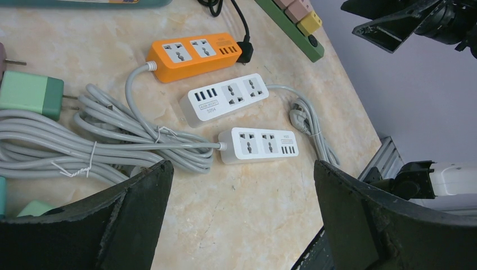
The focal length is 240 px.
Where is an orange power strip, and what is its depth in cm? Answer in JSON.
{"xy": [186, 57], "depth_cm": 34.6}
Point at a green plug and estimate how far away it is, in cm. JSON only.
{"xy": [30, 91], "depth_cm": 23.0}
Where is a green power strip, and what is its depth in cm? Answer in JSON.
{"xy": [313, 52], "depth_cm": 63.0}
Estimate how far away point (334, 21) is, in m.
0.815
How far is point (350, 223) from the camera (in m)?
0.099
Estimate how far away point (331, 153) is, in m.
0.527
